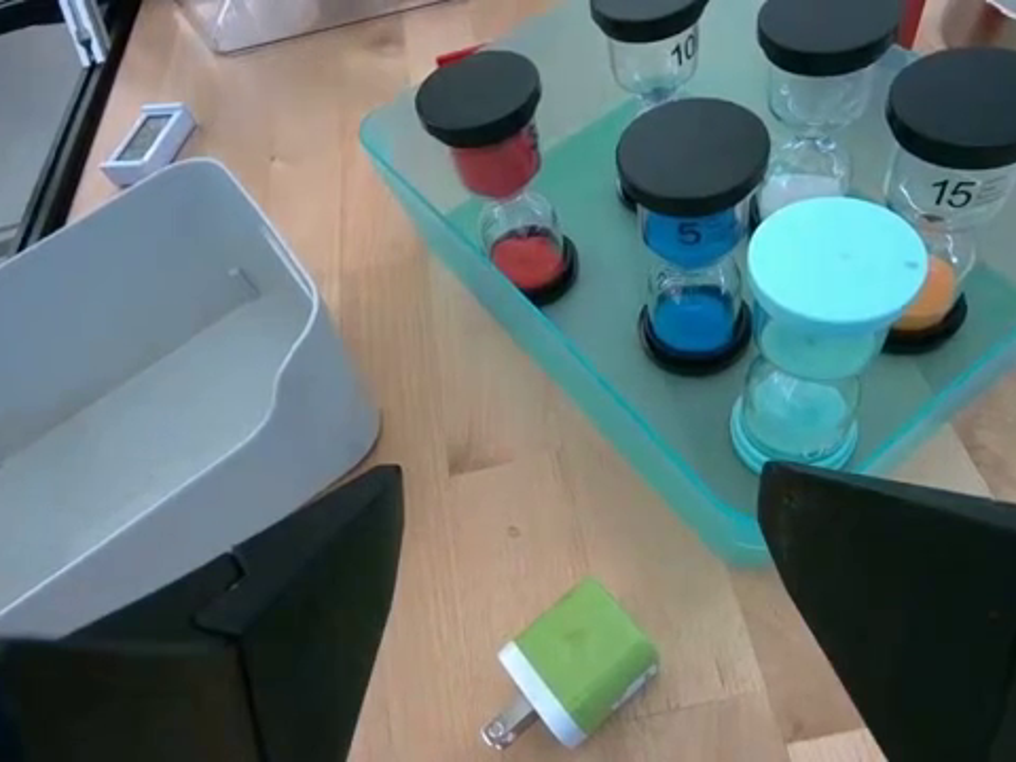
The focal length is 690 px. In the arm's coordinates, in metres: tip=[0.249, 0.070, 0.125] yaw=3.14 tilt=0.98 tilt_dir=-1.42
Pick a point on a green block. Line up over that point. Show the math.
Green block: at (583, 657)
Where the gripper would land: (647, 657)
Gap right in the image ≈ -0.018 m
Gap up in the image ≈ 0.000 m
Image right, in the arm's axes = (cos(yaw), sin(yaw)) = (cos(3.14), sin(3.14)) = (-1.000, 0.002)
Image up, in the arm's axes = (-sin(yaw), cos(yaw)) = (-0.002, -1.000)
Move = gap right × image right + gap up × image up = -0.018 × (-1.000, 0.002) + 0.000 × (-0.002, -1.000) = (0.018, 0.000) m
Goal = tip + move = (0.249, 0.070) + (0.018, 0.000) = (0.267, 0.070) m
Length of the move = √(0.018² + 0.000²) = 0.018 m
Lined up to begin with (within 0.02 m)? 0.018 < 0.02, so yes
